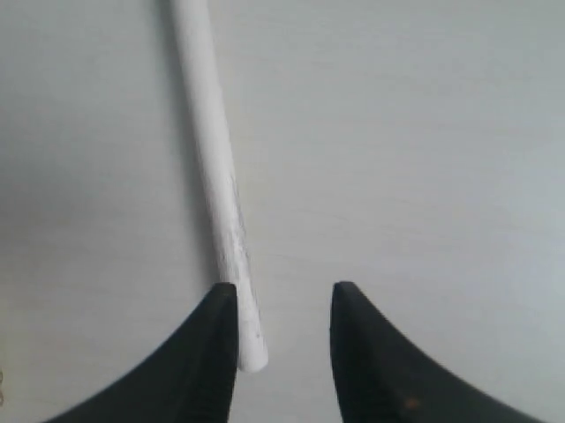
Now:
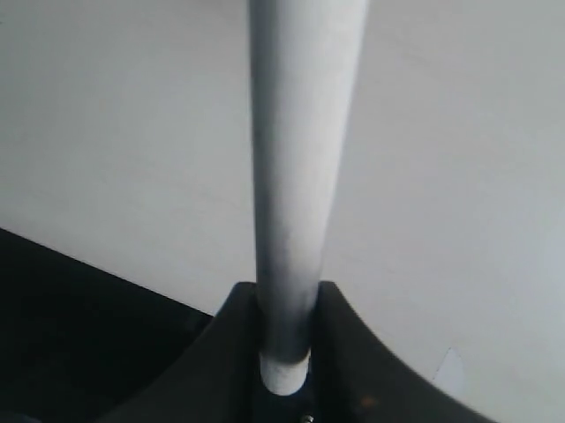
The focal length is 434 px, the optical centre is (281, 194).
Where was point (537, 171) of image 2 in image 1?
out of view
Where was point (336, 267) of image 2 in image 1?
out of view
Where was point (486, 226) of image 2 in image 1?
out of view
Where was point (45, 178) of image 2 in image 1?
out of view
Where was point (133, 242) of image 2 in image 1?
out of view
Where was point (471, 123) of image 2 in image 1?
out of view
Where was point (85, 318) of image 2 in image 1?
out of view
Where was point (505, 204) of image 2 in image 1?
out of view
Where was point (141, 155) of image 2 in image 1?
out of view
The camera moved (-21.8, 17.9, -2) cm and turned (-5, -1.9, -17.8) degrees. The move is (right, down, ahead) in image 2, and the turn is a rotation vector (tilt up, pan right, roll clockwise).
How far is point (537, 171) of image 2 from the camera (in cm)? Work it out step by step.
Match in image 1: out of view, so can't triangulate
Depth by eye ≈ 25.5 cm
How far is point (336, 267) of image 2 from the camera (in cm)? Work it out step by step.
Match in image 1: out of view, so can't triangulate
Depth by eye ≈ 28.0 cm
